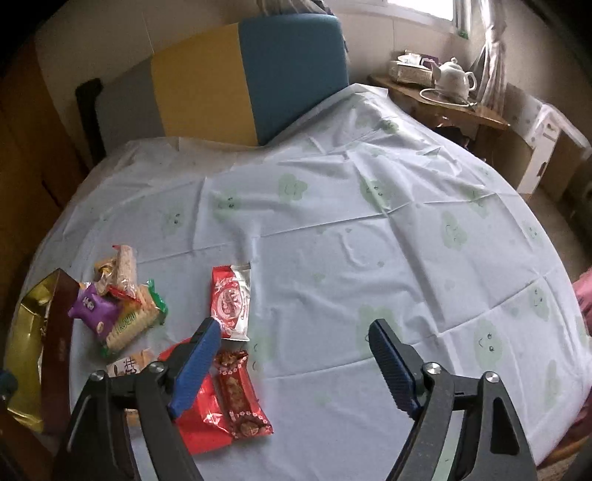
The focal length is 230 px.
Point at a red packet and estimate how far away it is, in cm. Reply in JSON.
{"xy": [231, 281], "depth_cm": 23.5}
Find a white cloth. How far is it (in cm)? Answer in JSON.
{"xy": [360, 218], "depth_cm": 28.0}
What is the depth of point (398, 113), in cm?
52.9
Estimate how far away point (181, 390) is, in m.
0.065
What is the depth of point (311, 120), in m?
0.699
